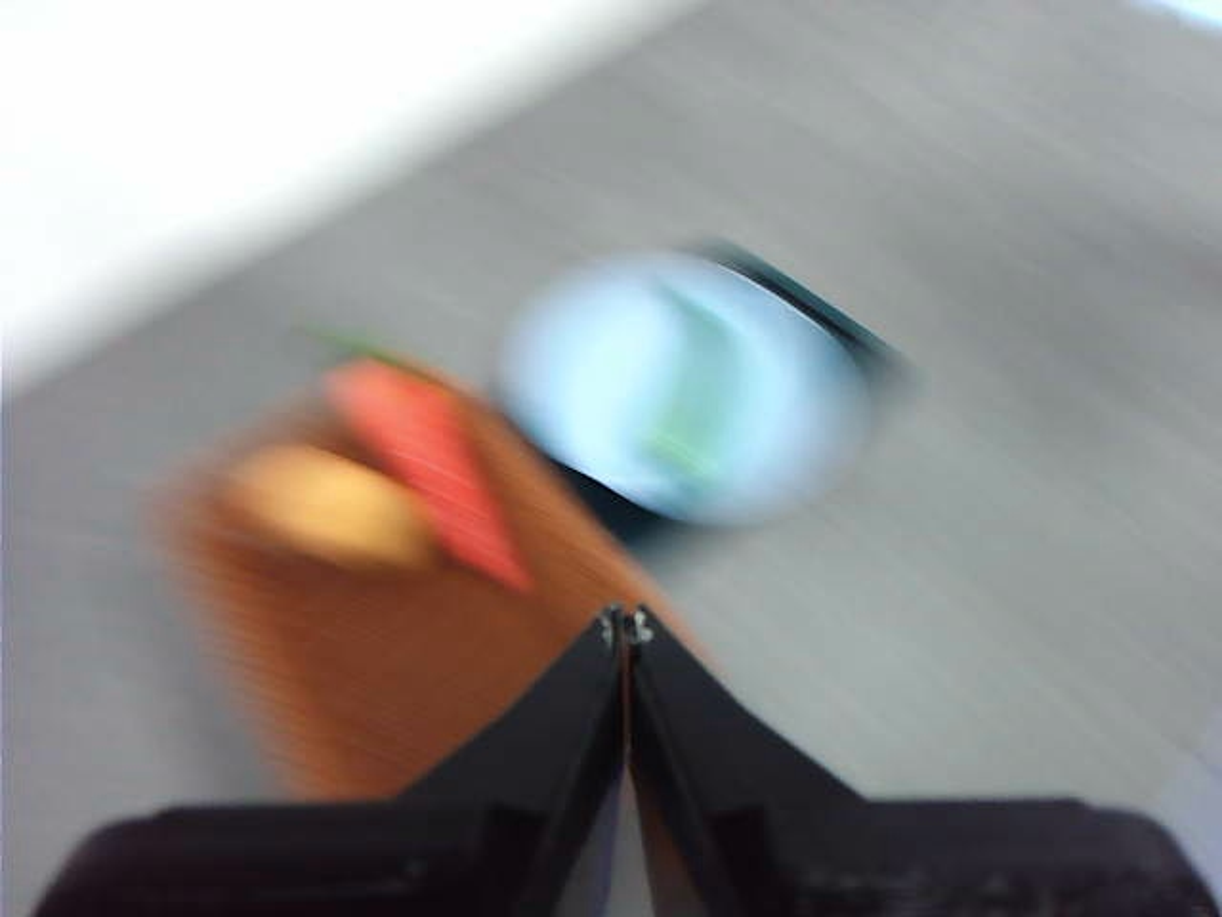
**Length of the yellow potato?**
I make the yellow potato about 13.5 cm.

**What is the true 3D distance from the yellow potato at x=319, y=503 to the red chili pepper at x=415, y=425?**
Estimated: 7.2 cm.

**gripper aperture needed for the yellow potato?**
I'd say 5.8 cm.

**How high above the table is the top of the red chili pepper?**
It reaches 7.9 cm.

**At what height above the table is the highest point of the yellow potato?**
It reaches 7.1 cm.

